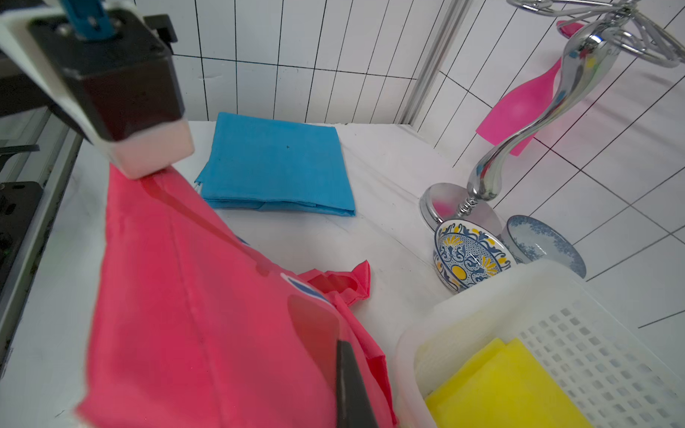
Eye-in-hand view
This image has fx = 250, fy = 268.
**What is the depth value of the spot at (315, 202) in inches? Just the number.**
15.3

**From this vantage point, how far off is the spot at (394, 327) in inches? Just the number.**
12.3

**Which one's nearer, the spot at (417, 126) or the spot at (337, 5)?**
spot at (337, 5)

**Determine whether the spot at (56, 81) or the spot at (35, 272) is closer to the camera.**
spot at (56, 81)

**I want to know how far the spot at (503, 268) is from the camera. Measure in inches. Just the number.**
14.7

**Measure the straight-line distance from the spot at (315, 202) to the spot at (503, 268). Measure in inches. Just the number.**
11.4

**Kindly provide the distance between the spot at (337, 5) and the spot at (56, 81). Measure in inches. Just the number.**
20.8

